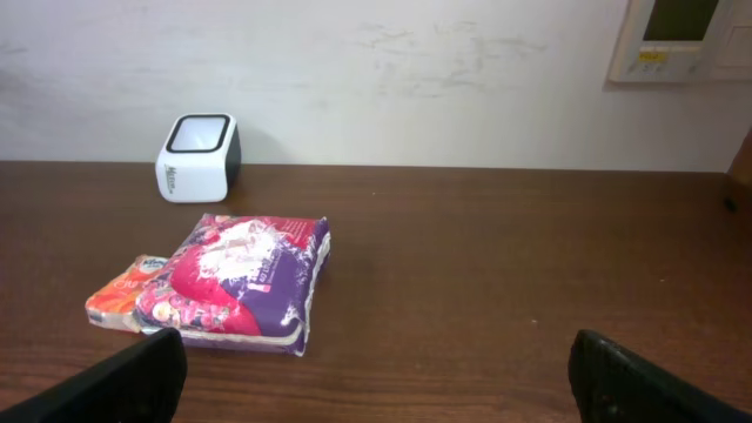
Operator: Robot, how far are your fingertips from the orange packet?
[a] 5.3cm
[b] 9.5cm
[c] 17.1cm
[d] 30.6cm
Robot: [d] 30.6cm
